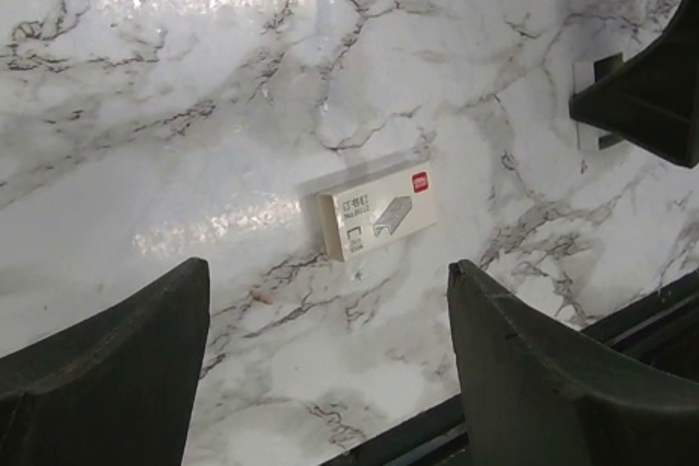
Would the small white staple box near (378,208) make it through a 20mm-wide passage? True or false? False.
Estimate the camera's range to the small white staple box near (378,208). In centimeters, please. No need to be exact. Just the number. 26
